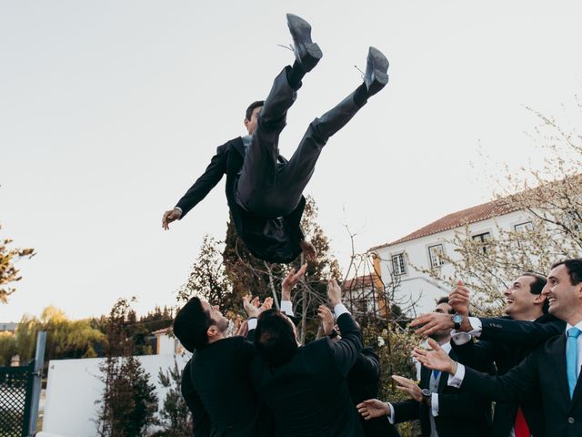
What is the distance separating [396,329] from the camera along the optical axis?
8.95 m

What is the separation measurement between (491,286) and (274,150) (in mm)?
7778

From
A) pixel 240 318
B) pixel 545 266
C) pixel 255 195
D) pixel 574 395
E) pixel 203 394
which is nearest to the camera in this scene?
pixel 574 395

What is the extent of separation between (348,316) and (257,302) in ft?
3.88

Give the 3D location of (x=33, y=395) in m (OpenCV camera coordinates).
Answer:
(-4.32, 2.96, 7.63)

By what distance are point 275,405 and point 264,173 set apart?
1.60 m

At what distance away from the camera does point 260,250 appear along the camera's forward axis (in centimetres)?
396

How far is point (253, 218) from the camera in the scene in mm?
3838

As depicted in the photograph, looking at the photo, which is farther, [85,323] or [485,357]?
[85,323]

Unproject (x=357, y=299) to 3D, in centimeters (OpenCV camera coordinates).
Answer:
(124, 149, 842)

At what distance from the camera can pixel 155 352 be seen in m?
27.8

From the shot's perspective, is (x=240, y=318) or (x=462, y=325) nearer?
(x=462, y=325)

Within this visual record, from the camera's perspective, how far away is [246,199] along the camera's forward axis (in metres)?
3.55

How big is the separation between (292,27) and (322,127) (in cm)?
72

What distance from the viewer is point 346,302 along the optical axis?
934 cm

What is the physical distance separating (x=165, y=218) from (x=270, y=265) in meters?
7.43

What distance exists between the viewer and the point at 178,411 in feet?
39.7

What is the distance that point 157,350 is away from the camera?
2442cm

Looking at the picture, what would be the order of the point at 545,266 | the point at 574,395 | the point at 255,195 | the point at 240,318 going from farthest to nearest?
the point at 240,318 → the point at 545,266 → the point at 255,195 → the point at 574,395

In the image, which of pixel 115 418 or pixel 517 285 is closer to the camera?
pixel 517 285

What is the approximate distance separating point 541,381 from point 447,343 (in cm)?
123

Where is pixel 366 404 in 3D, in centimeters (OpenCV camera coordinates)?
(52, 127, 311)

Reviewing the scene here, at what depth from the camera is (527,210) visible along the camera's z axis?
382 inches
